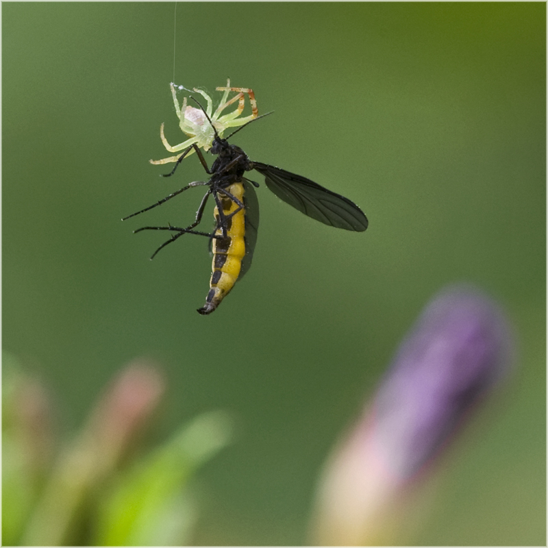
What's the depth of the crab spider at pixel (201, 122) in this frame?
1.8 in
Work out how far the purple flower bud at pixel (438, 377) is from the camera's viewpoint.
2.3 in
depth from camera for pixel (236, 194)
1.8 in
